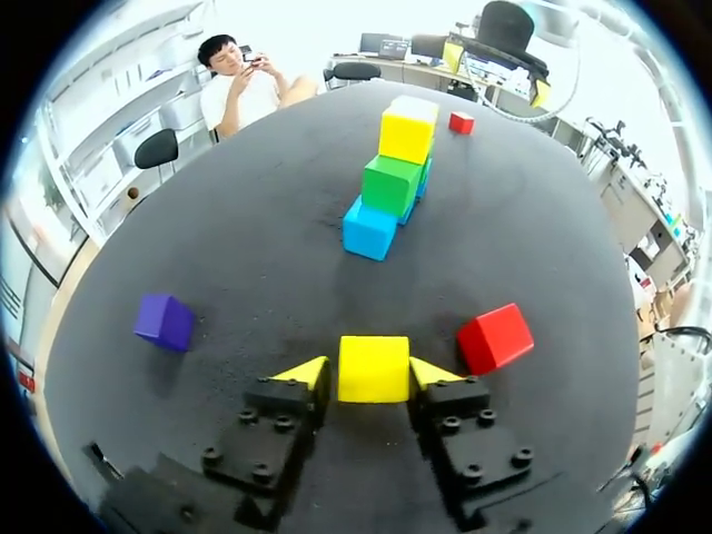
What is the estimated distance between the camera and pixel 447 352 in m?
0.133

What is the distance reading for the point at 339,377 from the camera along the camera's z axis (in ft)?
0.311

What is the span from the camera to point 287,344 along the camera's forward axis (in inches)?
5.18

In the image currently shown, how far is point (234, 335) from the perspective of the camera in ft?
0.429

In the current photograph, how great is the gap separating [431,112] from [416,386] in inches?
6.23

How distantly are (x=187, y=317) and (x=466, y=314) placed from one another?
19.2 centimetres

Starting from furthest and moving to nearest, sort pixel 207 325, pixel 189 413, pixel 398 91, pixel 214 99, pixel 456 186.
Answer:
pixel 214 99
pixel 398 91
pixel 456 186
pixel 207 325
pixel 189 413

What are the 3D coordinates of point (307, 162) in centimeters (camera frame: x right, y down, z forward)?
(-6.7, -12.5, 24.1)

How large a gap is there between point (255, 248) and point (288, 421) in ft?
0.464

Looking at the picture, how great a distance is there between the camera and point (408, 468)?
9.3 centimetres

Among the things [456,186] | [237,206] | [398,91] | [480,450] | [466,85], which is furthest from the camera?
[466,85]

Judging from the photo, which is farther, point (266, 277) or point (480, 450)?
point (266, 277)

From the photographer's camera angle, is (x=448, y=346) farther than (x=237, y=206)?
No

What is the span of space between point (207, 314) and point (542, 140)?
0.728 metres

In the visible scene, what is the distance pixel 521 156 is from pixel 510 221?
0.225 m

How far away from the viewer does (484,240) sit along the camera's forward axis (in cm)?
18.5

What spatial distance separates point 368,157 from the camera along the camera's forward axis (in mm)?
251

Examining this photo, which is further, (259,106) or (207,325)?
(259,106)

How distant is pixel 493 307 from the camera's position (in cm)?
15.0

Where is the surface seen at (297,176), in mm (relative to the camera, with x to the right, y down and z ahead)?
(-73, -101, 225)

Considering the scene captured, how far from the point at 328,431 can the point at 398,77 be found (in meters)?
2.838

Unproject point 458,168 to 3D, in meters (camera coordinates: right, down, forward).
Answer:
(0.113, -0.127, 0.251)

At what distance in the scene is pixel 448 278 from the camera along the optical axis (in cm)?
16.2
